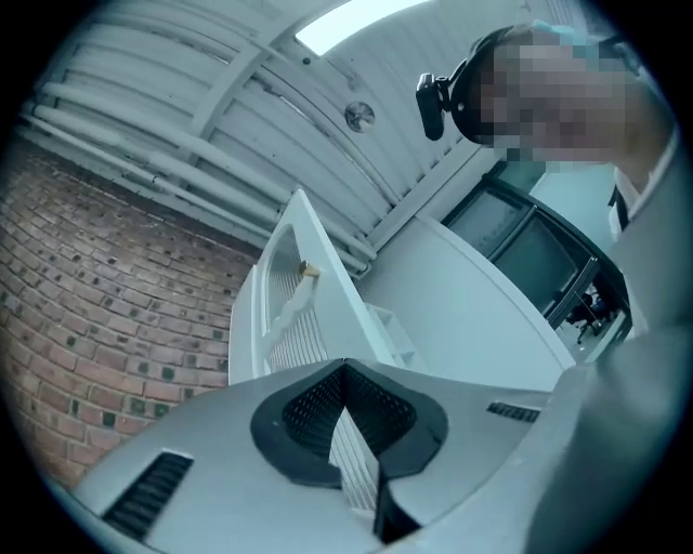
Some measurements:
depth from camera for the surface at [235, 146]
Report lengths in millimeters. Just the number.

859

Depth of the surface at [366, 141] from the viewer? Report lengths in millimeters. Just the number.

1162

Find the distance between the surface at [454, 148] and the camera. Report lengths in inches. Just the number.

54.3

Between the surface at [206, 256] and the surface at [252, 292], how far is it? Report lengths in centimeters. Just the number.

58.1

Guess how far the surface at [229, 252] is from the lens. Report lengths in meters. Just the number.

0.865

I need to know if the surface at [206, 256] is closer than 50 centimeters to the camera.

no

